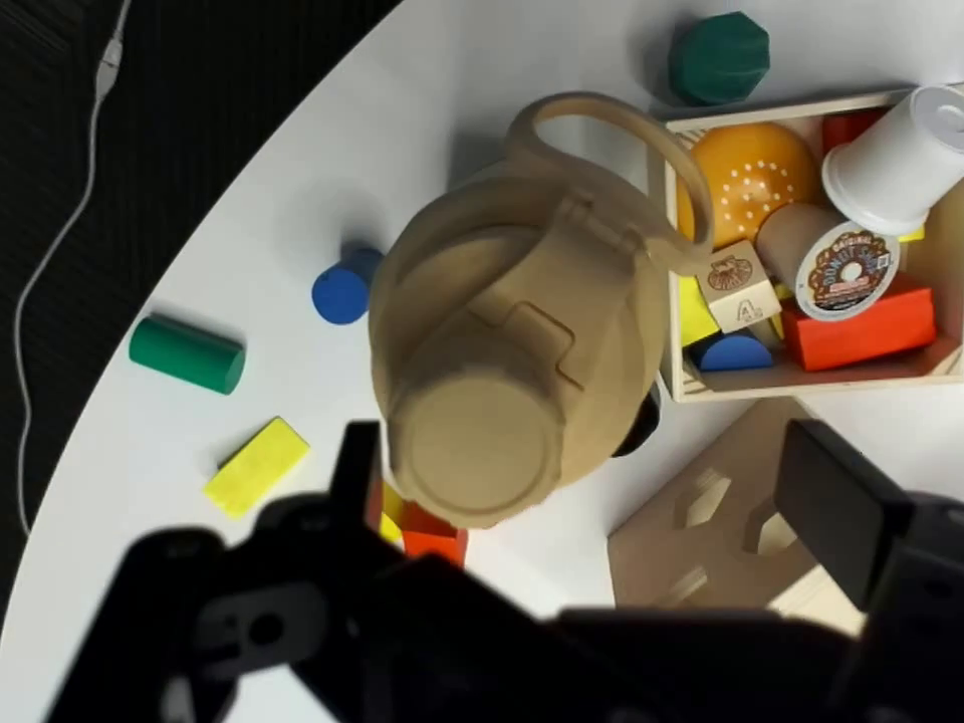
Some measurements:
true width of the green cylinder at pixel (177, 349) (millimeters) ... 29
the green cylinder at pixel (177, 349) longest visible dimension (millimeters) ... 65
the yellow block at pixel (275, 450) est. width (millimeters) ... 30
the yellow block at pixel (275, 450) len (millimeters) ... 66
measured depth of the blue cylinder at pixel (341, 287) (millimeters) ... 362
